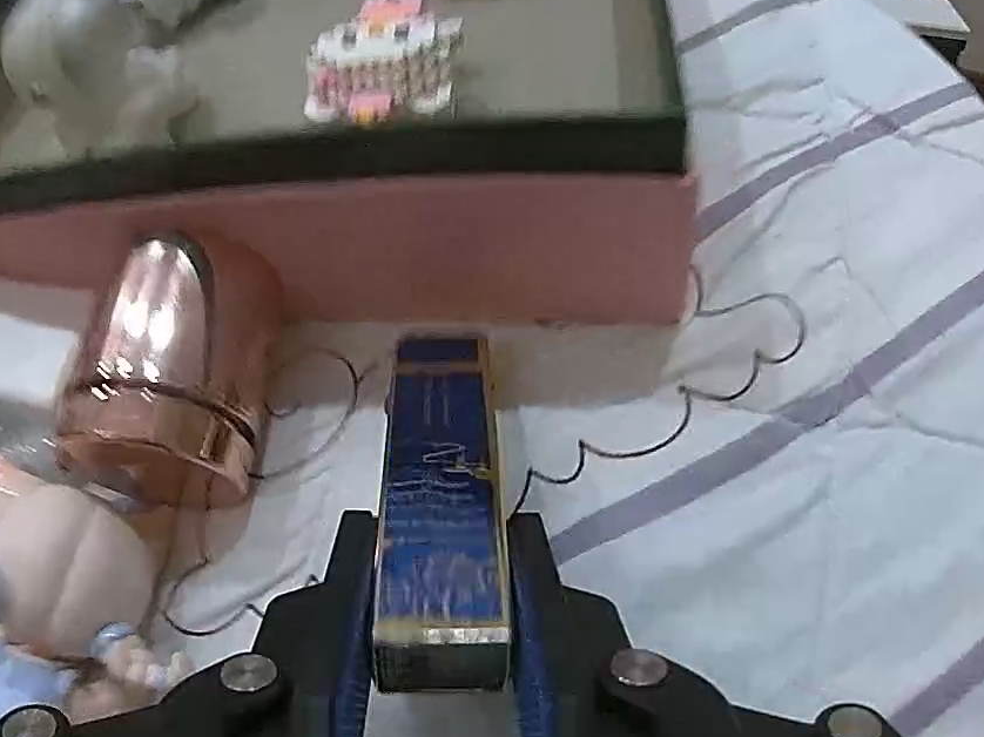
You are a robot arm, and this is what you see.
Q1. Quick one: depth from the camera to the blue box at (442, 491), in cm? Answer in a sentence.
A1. The blue box at (442, 491) sits 11 cm from the camera.

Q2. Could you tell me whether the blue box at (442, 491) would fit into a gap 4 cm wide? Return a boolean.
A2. True

